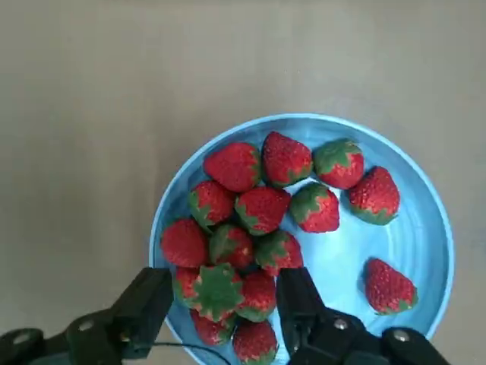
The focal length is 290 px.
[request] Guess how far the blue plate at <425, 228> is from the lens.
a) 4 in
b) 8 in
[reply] b
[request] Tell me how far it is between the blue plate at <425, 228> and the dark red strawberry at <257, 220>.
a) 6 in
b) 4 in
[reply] b
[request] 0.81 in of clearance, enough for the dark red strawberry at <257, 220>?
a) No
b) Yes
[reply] a
